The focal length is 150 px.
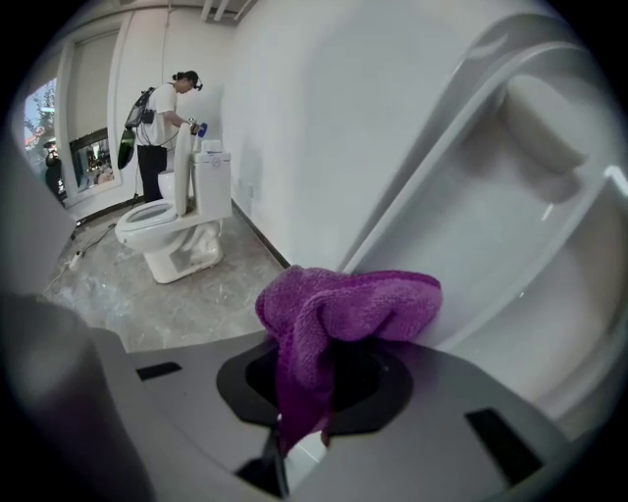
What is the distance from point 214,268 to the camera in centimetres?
92.0

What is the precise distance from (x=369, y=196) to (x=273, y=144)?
27.17 inches

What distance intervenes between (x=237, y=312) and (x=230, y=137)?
175.4cm

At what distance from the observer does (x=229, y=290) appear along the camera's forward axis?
2.688ft

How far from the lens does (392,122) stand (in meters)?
0.32

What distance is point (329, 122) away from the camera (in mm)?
465

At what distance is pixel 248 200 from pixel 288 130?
0.79 m

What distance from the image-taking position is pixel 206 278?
2.751ft

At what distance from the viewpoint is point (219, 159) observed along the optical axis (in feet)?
1.85

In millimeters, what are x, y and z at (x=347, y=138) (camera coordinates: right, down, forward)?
(109, -393, 442)

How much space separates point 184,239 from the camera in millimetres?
736

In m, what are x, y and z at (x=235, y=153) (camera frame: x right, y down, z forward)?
(-0.828, -0.996, 1.245)

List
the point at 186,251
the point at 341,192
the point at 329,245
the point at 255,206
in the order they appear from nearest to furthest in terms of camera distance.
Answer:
1. the point at 341,192
2. the point at 329,245
3. the point at 186,251
4. the point at 255,206

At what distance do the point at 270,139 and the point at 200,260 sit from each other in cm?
91.2

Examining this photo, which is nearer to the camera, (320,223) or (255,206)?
(320,223)

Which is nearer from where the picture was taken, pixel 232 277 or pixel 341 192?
pixel 341 192

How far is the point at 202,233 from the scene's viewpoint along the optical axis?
33.20 inches
